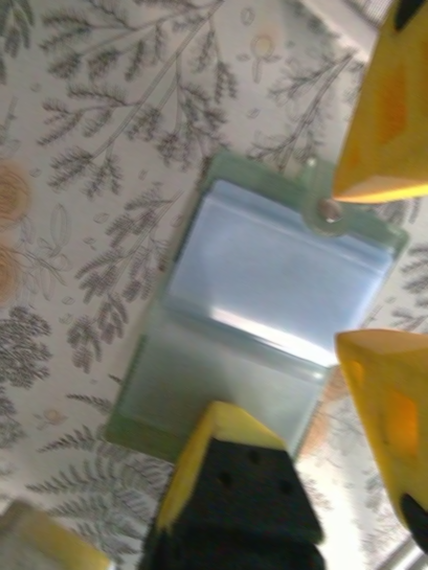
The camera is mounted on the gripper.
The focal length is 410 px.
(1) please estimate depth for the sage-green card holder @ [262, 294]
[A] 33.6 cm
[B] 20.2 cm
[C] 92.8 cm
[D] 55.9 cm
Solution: B
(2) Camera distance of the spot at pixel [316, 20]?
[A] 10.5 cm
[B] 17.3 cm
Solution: B
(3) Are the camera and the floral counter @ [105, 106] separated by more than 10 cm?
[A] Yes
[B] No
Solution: A
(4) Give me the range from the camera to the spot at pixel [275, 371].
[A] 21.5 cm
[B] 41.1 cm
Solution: A
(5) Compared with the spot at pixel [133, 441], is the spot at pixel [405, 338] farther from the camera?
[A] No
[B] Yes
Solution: A
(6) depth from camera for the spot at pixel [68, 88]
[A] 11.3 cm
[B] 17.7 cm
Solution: B
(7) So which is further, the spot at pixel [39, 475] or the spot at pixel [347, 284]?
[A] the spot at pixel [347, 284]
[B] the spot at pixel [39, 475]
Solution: B
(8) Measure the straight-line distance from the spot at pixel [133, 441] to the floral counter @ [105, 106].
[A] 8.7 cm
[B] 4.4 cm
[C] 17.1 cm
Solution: C
